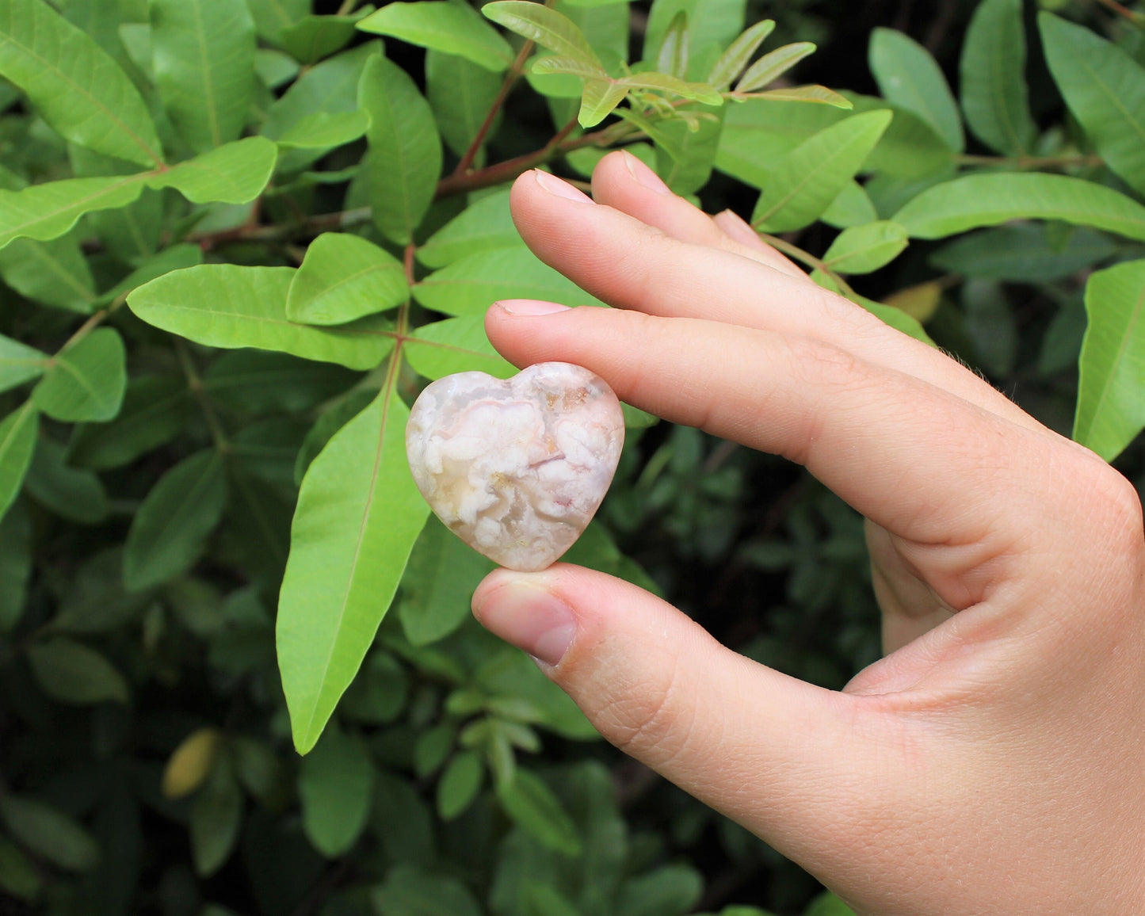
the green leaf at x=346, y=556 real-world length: 55 mm
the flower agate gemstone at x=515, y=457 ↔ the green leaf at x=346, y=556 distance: 27 mm
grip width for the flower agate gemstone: 30 mm
